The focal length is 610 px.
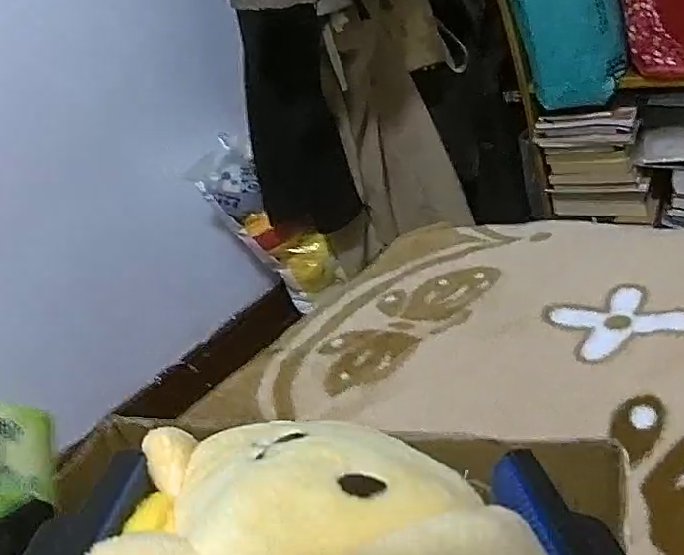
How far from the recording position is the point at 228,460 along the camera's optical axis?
90 mm

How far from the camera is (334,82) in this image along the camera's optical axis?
107.9cm

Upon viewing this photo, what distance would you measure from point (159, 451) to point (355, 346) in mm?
415

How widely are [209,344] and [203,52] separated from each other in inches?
25.44

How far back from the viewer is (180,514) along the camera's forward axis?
0.08 metres

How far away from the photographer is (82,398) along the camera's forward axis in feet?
3.74

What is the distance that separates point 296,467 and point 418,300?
0.47m

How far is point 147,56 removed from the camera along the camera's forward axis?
1.15 metres

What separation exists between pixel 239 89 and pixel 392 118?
1.248 ft

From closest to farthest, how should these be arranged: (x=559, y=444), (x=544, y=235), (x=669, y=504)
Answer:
1. (x=559, y=444)
2. (x=669, y=504)
3. (x=544, y=235)

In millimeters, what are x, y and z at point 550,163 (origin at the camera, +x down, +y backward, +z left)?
(-219, -1102, -399)

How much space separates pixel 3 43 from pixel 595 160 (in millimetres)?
1117

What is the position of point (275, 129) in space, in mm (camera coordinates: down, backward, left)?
(-274, -1096, 122)

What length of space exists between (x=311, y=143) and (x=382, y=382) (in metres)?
0.75

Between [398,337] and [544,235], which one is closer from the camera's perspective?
[398,337]

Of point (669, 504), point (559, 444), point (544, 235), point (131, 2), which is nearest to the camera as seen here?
point (559, 444)

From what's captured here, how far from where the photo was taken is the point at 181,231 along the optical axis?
1257mm

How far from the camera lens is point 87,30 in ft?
3.44

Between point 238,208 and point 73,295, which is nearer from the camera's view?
point 73,295

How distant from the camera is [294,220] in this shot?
1.19 metres

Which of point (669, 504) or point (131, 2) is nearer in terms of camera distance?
point (669, 504)

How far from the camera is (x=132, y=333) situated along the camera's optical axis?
47.61 inches

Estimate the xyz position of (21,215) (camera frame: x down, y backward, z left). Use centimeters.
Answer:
(-11.8, -100.9, 59.1)
